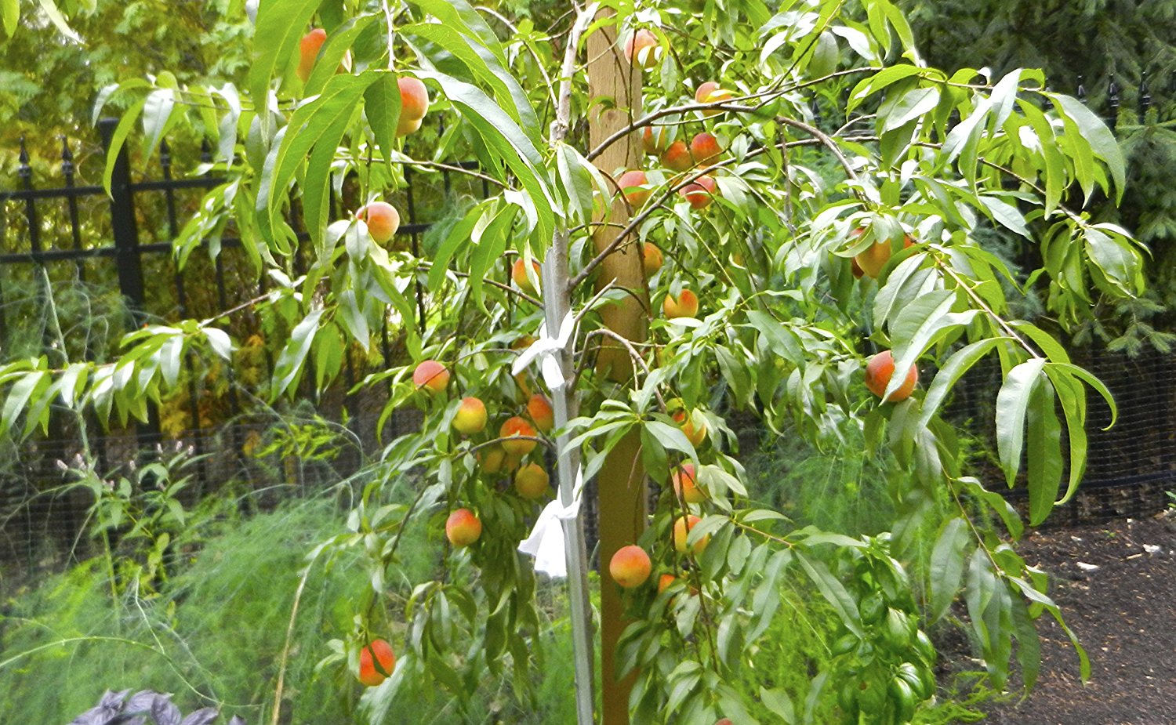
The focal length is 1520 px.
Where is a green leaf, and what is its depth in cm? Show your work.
Position in the image: (503, 145)
Edge pixels: (425, 70), (554, 230)
Span in pixels = √((554 - 425)² + (230 - 70)²) = 206 px
True span ≈ 17.2 cm
Distance = focal length × true span / span in pixels = 1520 × 17.2 / 206 = 126.9 cm
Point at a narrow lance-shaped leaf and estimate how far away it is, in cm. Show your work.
Position in the image: (1043, 451)
Edge pixels: (1042, 520), (1046, 378)
Span in pixels = √((1046 - 1042)² + (520 - 378)²) = 142 px
True span ≈ 14.3 cm
Distance = focal length × true span / span in pixels = 1520 × 14.3 / 142 = 153.1 cm
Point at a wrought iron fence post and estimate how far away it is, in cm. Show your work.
Position in the image: (128, 255)
Edge pixels: (110, 119), (152, 443)
Span in pixels = √((152 - 110)² + (443 - 119)²) = 327 px
True span ≈ 105.7 cm
Distance = focal length × true span / span in pixels = 1520 × 105.7 / 327 = 491.3 cm
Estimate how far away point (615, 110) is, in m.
2.55
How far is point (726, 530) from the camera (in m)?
2.06
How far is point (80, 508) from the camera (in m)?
4.72
